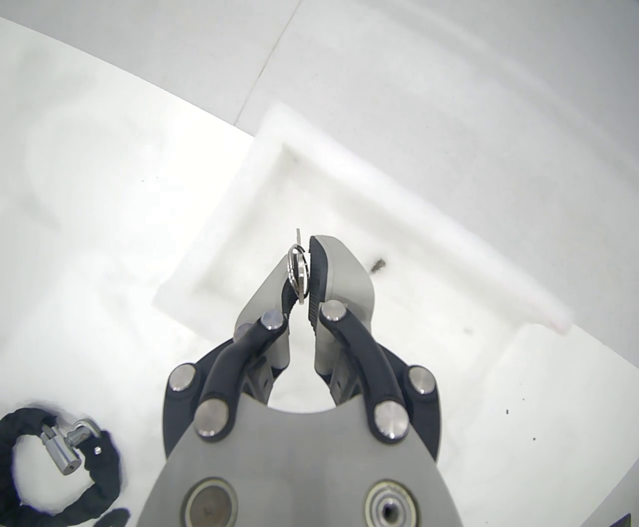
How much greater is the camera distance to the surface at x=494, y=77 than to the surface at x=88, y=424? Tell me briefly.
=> The depth of the surface at x=494, y=77 exceeds that of the surface at x=88, y=424 by 21.8 inches.
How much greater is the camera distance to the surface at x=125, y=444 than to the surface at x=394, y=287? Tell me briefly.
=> The depth of the surface at x=125, y=444 exceeds that of the surface at x=394, y=287 by 1.4 inches.
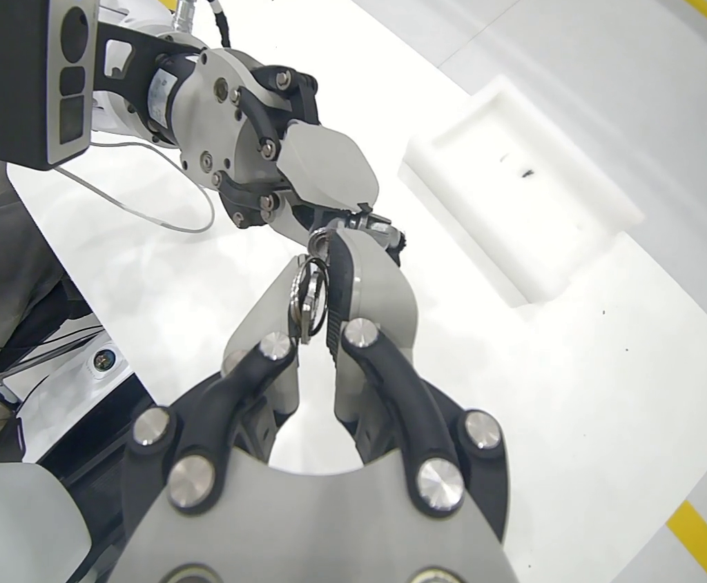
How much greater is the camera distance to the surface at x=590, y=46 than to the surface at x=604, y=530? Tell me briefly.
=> The depth of the surface at x=590, y=46 exceeds that of the surface at x=604, y=530 by 29.1 inches.
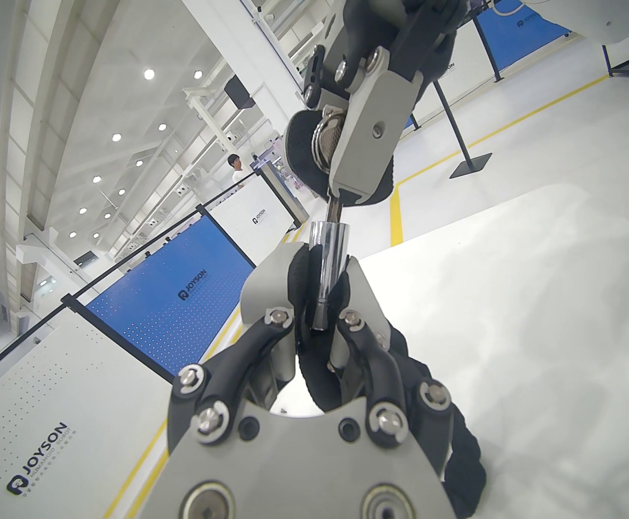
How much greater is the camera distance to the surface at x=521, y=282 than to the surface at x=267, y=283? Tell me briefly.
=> The depth of the surface at x=521, y=282 exceeds that of the surface at x=267, y=283 by 9.4 inches.
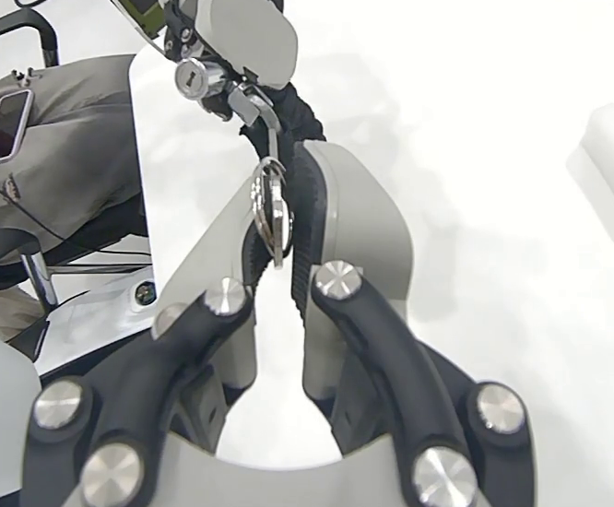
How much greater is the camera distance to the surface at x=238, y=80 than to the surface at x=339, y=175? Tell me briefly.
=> The depth of the surface at x=238, y=80 exceeds that of the surface at x=339, y=175 by 3.8 inches.
